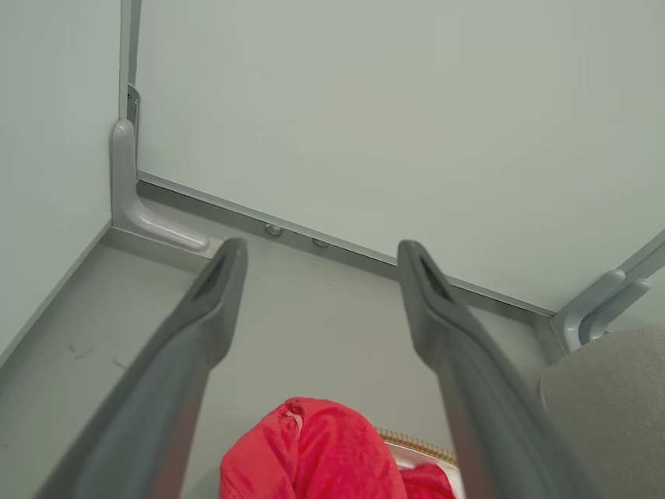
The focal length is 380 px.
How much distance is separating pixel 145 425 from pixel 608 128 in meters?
0.719

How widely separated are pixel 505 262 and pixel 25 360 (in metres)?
0.818

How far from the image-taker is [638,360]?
1.672 feet

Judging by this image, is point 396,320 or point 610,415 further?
point 396,320

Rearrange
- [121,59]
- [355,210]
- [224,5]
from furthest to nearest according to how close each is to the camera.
[355,210] > [224,5] > [121,59]

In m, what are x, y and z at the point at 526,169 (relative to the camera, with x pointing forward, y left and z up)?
(0.629, -0.321, 0.133)

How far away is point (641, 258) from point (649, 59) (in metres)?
0.408

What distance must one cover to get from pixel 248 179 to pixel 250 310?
23.1 centimetres

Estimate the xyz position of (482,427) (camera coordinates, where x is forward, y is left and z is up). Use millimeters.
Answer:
(65, -25, -30)

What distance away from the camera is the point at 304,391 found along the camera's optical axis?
23.34 inches

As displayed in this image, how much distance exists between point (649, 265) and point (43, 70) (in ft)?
3.309

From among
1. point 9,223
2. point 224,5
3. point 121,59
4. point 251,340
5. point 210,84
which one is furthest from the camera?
point 251,340

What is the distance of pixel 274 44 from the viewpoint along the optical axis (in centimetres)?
51.0

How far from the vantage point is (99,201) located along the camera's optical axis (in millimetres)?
500

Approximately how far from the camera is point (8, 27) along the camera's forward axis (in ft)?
0.794

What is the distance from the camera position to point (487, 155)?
616mm

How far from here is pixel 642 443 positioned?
0.461 m

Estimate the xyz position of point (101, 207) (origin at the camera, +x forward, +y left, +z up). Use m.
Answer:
(0.517, 0.330, 0.059)

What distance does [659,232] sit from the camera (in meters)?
0.707

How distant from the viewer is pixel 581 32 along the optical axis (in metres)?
0.487

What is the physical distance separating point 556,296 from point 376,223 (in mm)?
438

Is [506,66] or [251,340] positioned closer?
[506,66]

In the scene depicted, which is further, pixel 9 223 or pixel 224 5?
pixel 224 5
